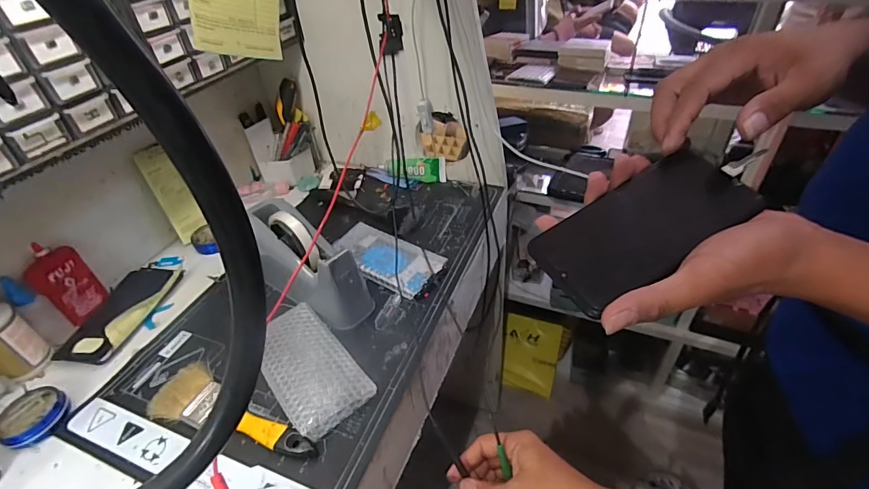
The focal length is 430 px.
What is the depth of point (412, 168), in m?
0.775
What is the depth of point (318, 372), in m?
0.482
